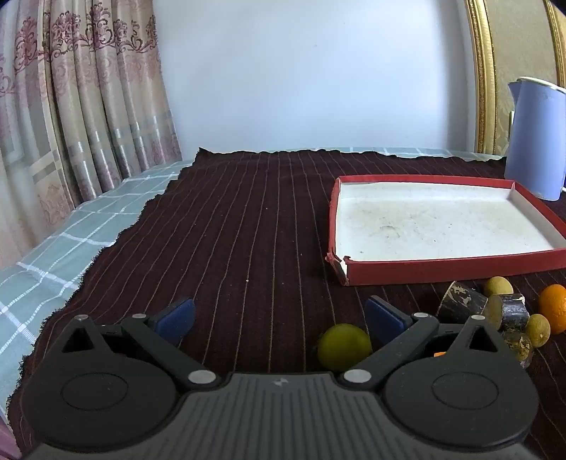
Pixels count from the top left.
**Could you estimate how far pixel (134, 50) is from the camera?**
roughly 0.827m

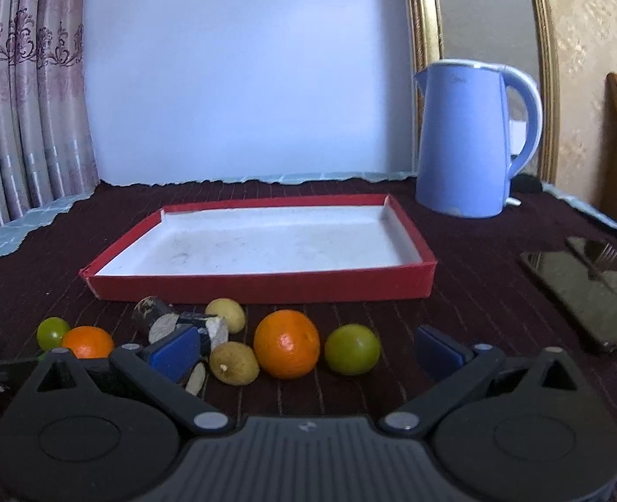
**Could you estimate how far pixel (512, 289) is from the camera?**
roughly 0.260m

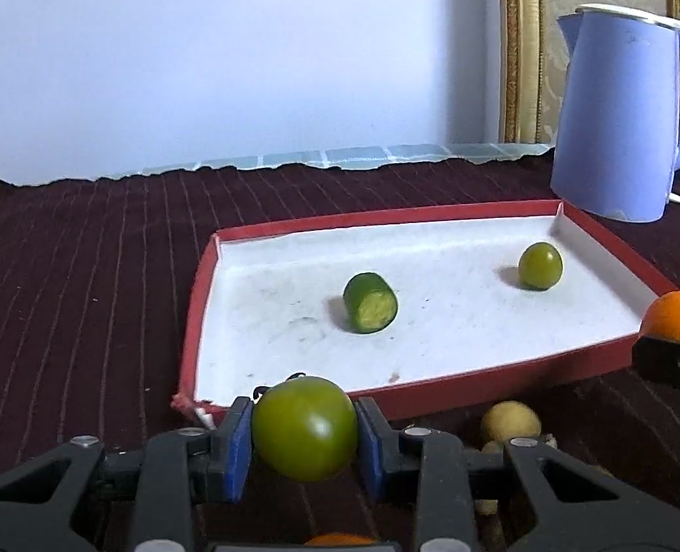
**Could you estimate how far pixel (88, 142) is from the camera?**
roughly 0.921m

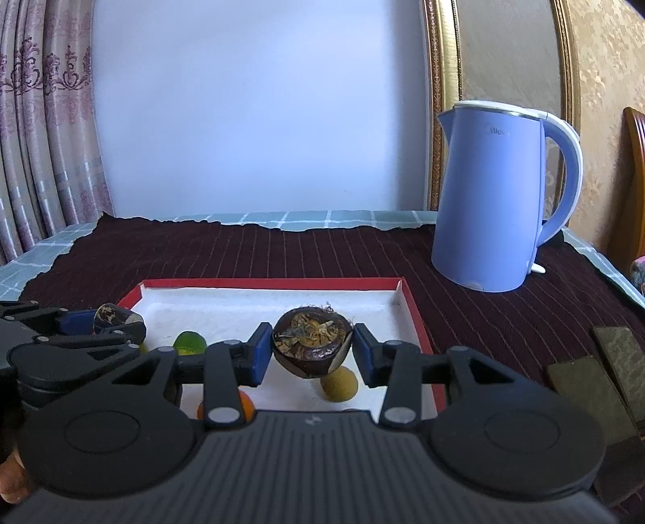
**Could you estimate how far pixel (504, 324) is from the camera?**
roughly 0.280m

